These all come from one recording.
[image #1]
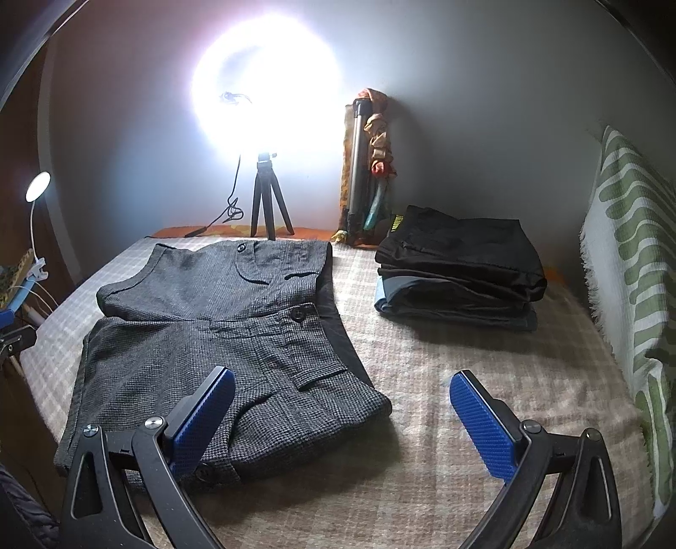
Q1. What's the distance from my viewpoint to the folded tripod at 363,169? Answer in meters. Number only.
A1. 0.416

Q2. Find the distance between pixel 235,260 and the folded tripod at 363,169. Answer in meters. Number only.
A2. 0.267

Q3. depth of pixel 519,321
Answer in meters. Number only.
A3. 0.281

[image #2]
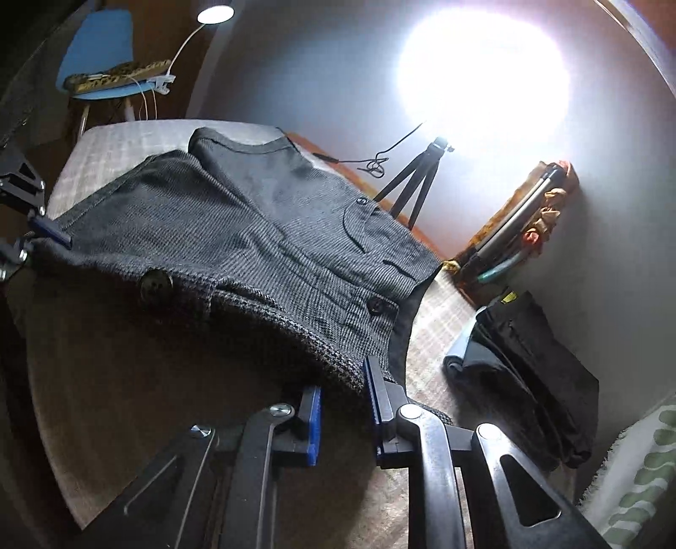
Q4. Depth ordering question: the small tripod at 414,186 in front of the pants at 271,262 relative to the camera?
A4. No.

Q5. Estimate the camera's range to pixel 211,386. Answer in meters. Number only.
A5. 0.143

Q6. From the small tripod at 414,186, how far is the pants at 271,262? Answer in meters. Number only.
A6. 0.304

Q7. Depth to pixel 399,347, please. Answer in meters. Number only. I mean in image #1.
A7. 0.283

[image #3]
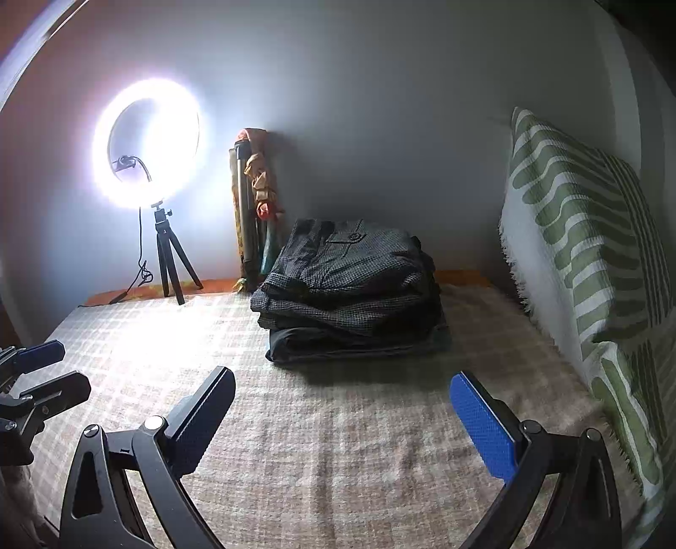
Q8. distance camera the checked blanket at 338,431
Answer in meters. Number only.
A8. 0.231

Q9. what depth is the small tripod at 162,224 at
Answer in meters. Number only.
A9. 0.402

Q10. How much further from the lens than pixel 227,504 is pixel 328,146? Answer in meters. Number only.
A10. 0.257

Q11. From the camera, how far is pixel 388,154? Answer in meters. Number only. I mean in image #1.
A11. 0.393

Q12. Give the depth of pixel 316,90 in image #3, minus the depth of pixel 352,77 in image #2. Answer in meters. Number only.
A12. -0.131

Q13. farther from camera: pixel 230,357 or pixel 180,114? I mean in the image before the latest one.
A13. pixel 180,114

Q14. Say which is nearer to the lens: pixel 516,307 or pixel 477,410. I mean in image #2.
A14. pixel 477,410

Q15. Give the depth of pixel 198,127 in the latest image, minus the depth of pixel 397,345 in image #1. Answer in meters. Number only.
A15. 0.075

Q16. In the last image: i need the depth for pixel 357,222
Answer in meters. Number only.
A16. 0.412

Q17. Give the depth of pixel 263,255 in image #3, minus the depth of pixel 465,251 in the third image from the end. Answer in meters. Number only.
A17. 0.128

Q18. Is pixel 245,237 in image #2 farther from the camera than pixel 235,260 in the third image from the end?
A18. No.

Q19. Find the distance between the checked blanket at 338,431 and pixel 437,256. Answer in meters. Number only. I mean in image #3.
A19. 0.415

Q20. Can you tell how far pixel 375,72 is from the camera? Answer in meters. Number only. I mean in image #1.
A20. 0.348

